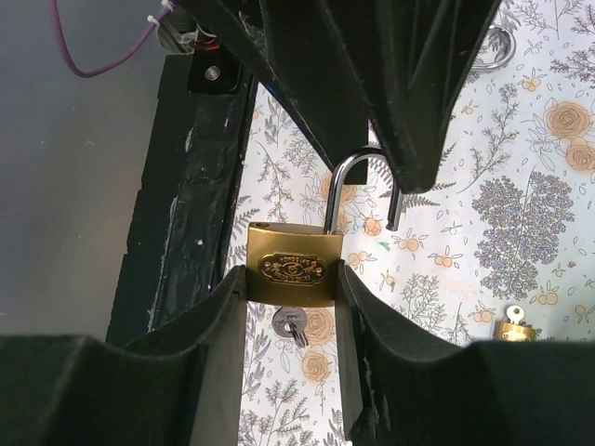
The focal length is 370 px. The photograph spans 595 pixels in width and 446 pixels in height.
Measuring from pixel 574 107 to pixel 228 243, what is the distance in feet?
1.264

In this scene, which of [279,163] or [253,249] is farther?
[279,163]

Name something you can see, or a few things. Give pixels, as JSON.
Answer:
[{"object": "key", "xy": [290, 323]}]

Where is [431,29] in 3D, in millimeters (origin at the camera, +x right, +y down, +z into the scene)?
(36, -53, 97)

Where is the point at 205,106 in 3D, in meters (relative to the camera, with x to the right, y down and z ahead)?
(-0.115, -0.151, 0.456)

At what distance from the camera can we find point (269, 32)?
0.107 m

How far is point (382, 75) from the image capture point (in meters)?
0.094

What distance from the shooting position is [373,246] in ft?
1.236

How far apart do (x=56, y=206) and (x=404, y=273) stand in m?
0.446

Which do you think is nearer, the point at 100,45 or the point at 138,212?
the point at 138,212

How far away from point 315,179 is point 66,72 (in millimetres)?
409

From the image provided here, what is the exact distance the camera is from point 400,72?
0.313 ft

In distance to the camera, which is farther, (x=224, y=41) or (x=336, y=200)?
(x=336, y=200)

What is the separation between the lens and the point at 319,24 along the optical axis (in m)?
0.117

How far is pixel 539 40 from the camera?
383 millimetres

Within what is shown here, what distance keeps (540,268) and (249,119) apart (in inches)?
13.72

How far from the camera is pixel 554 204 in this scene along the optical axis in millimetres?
348

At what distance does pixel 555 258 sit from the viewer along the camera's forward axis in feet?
1.112
